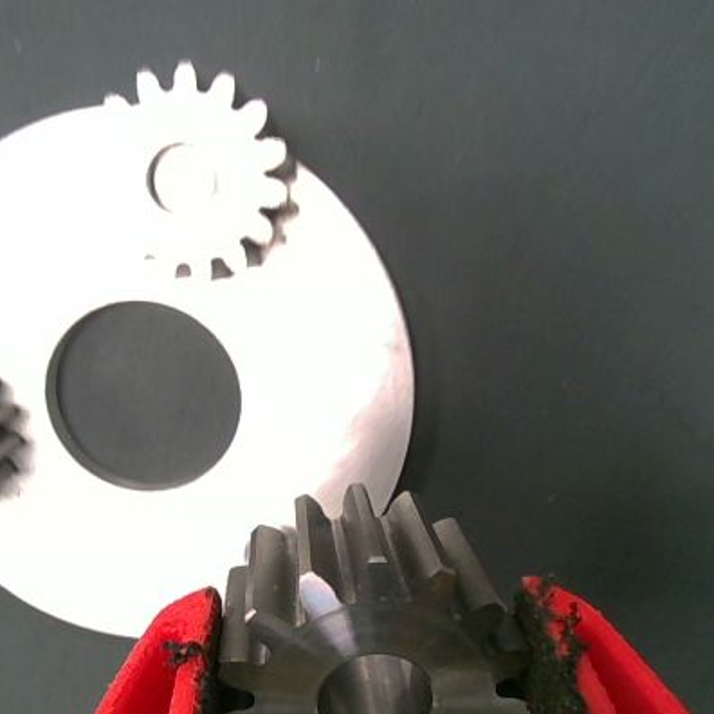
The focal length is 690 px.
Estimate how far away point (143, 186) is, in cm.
14.2
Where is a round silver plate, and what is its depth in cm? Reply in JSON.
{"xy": [24, 244], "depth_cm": 16.9}
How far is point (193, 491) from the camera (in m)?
0.183
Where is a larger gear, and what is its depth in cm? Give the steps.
Location: (372, 640)
Edges: (220, 656), (523, 656)
Size in pixels = 523 - 220 = 303 px
Real size ≈ 3.7 cm
Depth = focal length × real size / size in pixels = 690 × 3.7 / 303 = 8.4 cm
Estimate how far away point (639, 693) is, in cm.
7.2
